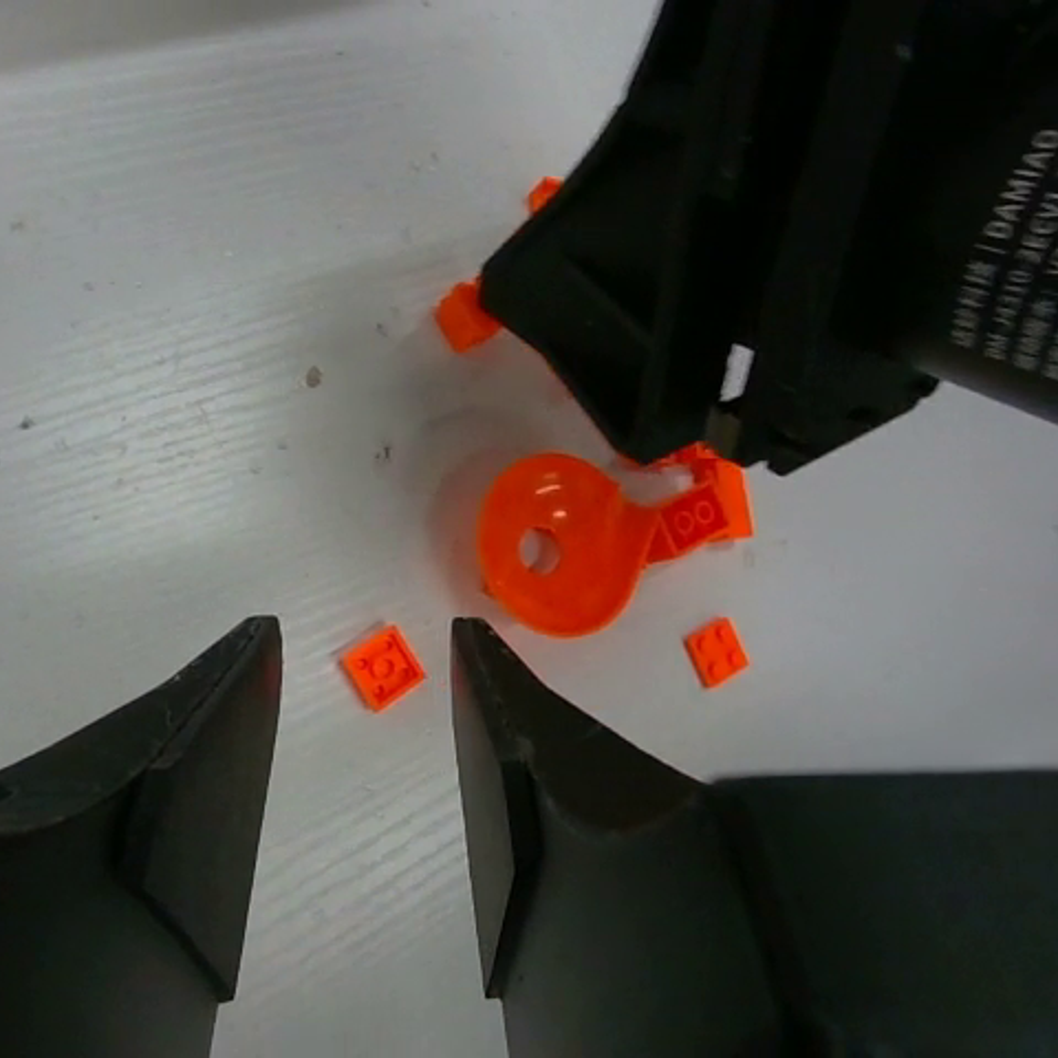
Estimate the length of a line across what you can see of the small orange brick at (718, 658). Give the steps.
True span ≈ 1.6 cm
Endpoints: (705, 627), (728, 679)
Apparent span = sqrt((728 - 705)^2 + (679 - 627)^2) = 57 px
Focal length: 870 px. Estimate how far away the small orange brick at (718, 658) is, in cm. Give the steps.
Depth = focal length * true span / apparent span = 870 * 1.6 / 57 = 24.4 cm
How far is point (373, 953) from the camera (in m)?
0.205
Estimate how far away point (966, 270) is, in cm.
12.0
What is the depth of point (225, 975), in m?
0.105
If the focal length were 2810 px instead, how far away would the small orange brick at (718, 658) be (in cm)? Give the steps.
Depth = focal length * true span / apparent span = 2810 * 1.6 / 57 = 78.9 cm
